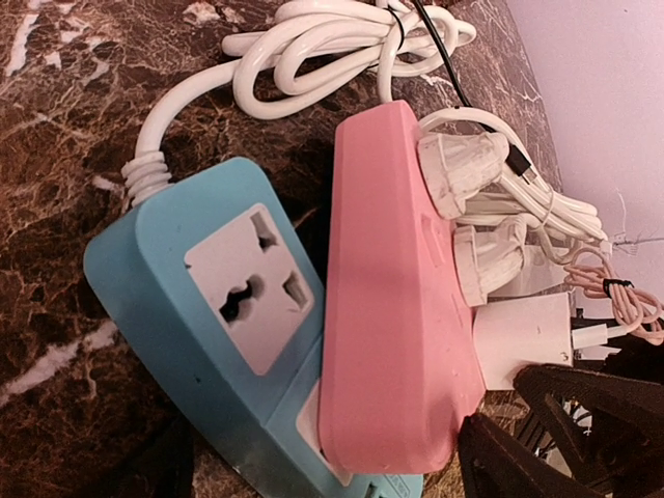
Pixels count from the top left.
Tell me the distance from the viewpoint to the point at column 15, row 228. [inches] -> approx. 3.0 in
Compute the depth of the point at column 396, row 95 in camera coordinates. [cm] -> approx. 19.9 cm
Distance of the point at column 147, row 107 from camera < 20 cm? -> yes
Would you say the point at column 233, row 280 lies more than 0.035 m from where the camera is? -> yes
